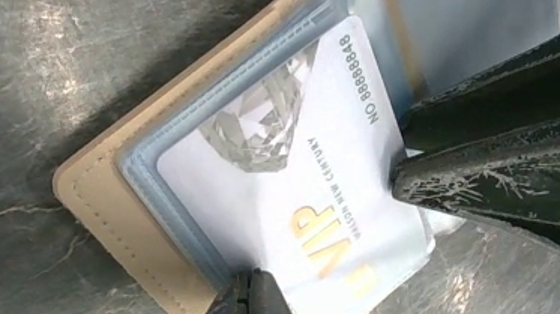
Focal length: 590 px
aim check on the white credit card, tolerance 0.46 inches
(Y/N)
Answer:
N.
